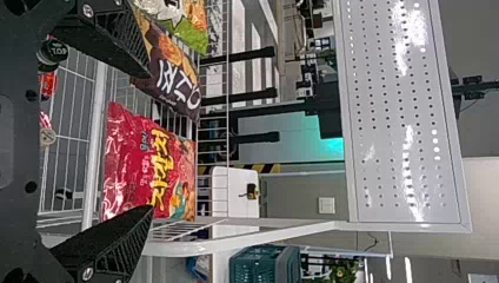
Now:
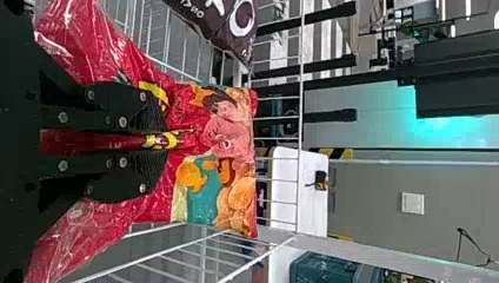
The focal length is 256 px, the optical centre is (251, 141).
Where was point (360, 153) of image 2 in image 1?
[286, 167]
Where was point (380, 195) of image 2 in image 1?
[302, 200]
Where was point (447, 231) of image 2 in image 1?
hidden
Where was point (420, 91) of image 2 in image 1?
[321, 119]
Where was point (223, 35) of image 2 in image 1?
[184, 111]
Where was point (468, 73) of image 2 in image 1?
hidden
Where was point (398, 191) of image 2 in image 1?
[315, 196]
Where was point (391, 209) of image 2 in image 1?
[311, 211]
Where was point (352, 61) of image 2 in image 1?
[274, 93]
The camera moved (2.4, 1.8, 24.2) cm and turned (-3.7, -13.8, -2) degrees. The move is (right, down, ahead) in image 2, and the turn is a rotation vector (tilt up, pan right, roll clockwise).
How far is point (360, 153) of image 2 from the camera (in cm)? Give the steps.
Match in image 1: (286, 167)
Lens distortion: small
With the camera's turn undone = (286, 167) rotated by (3.7, 13.8, 2) degrees = (351, 154)
Disparity in x = 351 − 360 = -9 px, too small to triangulate
Depth by eye ≈ 177.6 cm
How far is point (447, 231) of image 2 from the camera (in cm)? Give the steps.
Match in image 1: hidden, so can't triangulate
Depth by eye ≈ 139.6 cm
